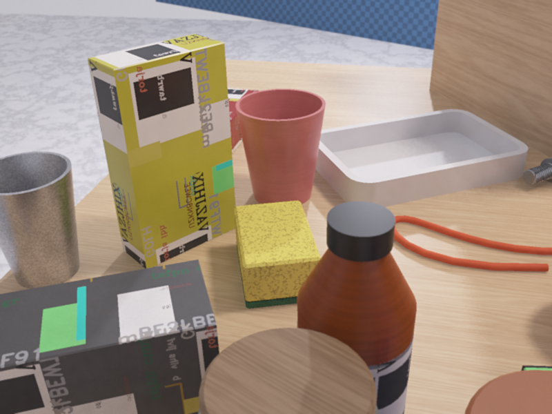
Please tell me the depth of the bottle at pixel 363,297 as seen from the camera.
25.9 centimeters.
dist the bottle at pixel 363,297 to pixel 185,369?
12.2 centimeters.
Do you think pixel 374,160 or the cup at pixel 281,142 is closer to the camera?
The cup at pixel 281,142.
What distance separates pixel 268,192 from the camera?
56.1 centimeters.
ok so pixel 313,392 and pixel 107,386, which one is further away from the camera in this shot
Pixel 107,386.
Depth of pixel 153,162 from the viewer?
45.2 centimeters.
